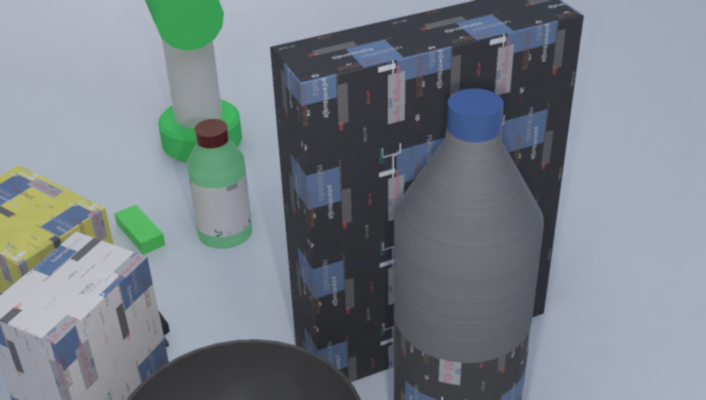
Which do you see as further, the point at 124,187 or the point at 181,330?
the point at 124,187

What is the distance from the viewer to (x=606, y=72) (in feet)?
3.795

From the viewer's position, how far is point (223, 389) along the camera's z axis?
717 millimetres

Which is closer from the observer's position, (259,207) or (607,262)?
(607,262)

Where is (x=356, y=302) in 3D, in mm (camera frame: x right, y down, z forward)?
(3, 78, 713)

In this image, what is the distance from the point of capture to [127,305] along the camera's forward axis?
0.639 metres

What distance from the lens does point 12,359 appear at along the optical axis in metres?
0.619

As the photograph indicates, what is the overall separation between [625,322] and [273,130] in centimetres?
45.5

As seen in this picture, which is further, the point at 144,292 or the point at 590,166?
the point at 590,166

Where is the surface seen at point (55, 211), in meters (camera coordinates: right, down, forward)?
(-0.252, 0.010, 0.795)

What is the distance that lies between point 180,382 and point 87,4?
31.89 inches

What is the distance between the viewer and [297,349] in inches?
27.58

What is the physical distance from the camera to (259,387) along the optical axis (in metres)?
0.719

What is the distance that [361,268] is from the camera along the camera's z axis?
69.5 cm

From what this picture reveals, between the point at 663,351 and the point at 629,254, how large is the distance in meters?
0.124

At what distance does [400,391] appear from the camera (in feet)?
2.036

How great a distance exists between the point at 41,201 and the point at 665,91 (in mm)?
722
